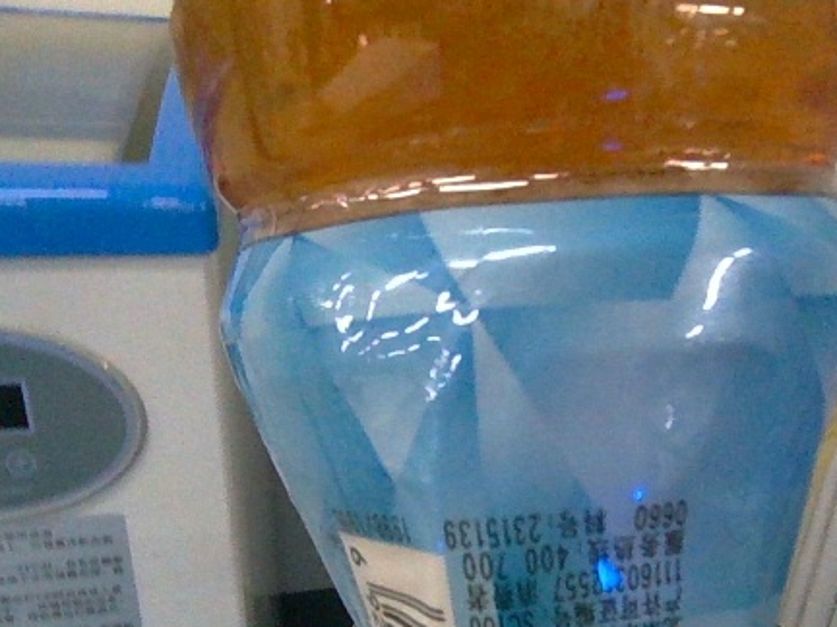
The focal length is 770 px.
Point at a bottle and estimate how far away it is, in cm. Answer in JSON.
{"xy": [547, 308], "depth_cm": 5.9}
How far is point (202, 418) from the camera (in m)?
0.326
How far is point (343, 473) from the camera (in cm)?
6.5
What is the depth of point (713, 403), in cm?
6.2
